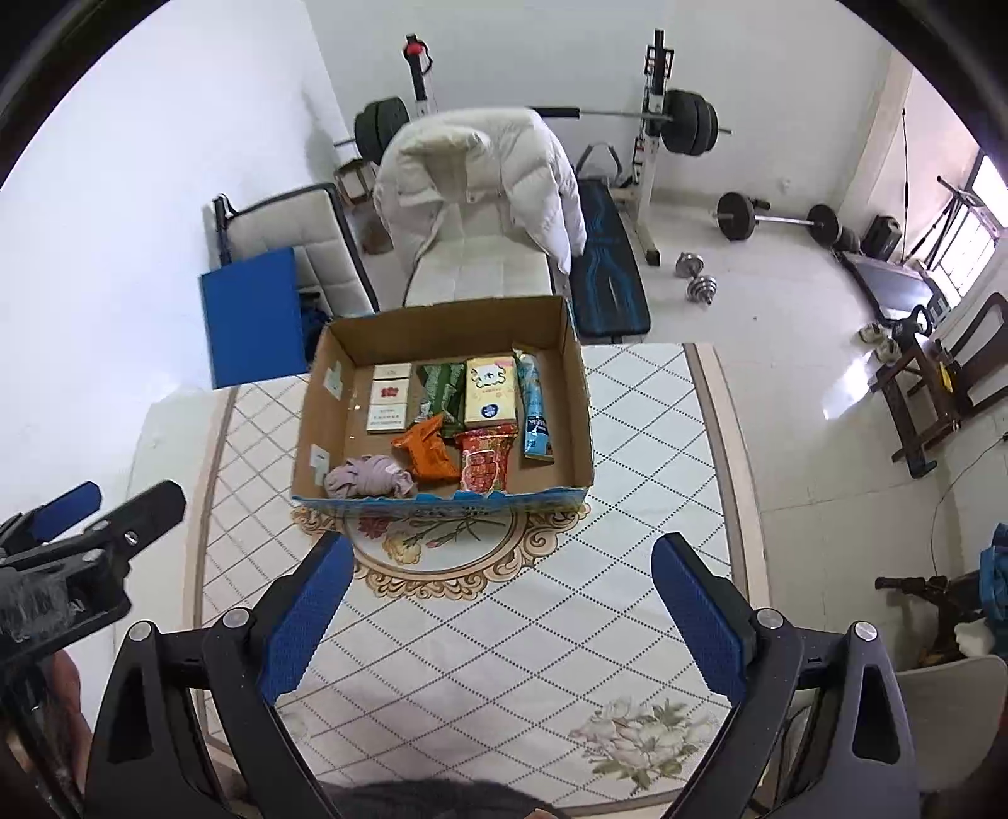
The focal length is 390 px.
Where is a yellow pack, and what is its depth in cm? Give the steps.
Location: (492, 392)
Opposite edges: (465, 391), (516, 391)
Size in the image = 516 − 465 = 51 px
True size ≈ 6.5 cm
Depth = focal length × true size / size in the image = 390 × 6.5 / 51 = 49.7 cm
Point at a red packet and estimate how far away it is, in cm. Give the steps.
Location: (484, 463)
Opposite edges: (461, 460), (508, 458)
Size in the image = √((508 − 461)² + (460 − 458)²) = 47 px
True size ≈ 5.7 cm
Depth = focal length × true size / size in the image = 390 × 5.7 / 47 = 47.3 cm
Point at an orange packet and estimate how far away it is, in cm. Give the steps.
Location: (429, 455)
Opposite edges: (414, 425), (433, 483)
Size in the image = √((433 − 414)² + (483 − 425)²) = 61 px
True size ≈ 7.8 cm
Depth = focal length × true size / size in the image = 390 × 7.8 / 61 = 49.9 cm
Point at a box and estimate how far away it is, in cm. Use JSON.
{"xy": [583, 441], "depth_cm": 42.1}
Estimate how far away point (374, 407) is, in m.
0.533
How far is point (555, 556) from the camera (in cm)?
44.9
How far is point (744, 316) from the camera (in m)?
1.448
